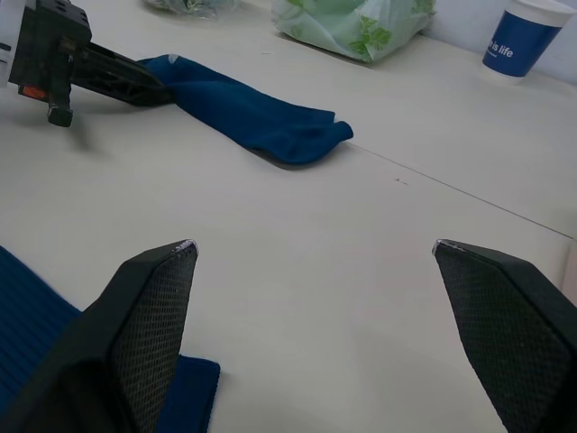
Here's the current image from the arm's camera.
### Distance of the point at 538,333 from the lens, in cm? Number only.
6.2

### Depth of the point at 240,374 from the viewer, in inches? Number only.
6.0

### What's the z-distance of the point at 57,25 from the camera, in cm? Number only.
22.9

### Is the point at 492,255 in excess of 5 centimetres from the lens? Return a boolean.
True

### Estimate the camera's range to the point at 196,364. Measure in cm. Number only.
14.7

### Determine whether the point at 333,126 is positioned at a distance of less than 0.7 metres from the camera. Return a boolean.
True

